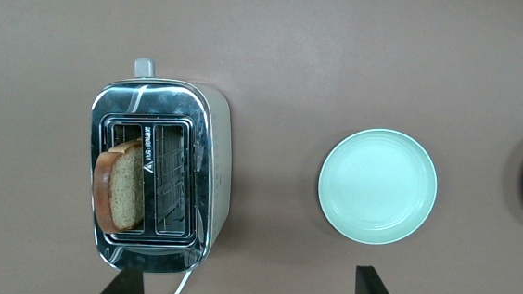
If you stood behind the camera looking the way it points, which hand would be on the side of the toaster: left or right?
Left
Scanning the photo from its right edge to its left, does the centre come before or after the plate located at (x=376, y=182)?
After
